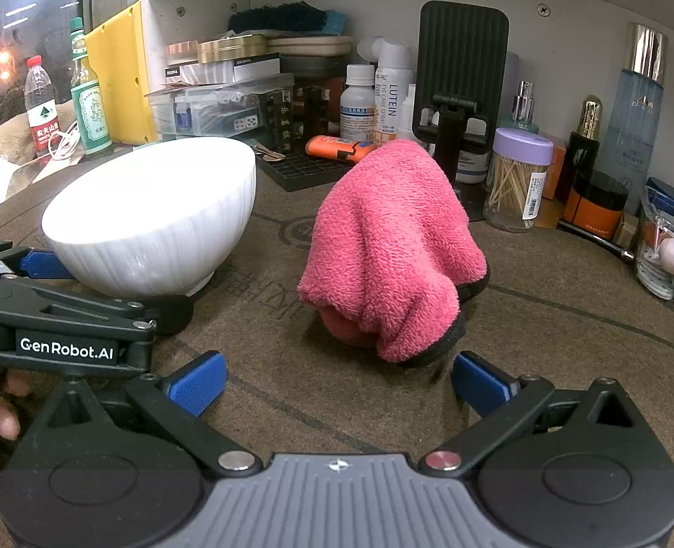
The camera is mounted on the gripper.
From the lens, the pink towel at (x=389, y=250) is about one hundred twenty-three millimetres away.
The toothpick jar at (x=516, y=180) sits two hundred twenty-six millimetres from the camera.
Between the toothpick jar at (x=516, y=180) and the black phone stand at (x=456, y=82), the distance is eighty-seven millimetres.
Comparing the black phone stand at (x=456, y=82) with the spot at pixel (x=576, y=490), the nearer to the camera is the spot at pixel (x=576, y=490).
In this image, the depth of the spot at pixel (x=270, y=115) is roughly three hundred forty-three millimetres.
